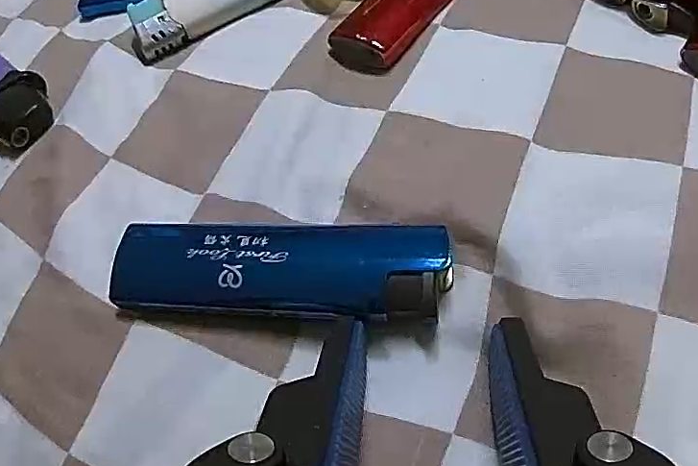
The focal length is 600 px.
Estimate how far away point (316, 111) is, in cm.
16.2
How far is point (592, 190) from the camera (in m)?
0.14
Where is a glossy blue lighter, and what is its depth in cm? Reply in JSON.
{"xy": [197, 268], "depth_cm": 12.5}
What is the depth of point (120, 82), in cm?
18.2
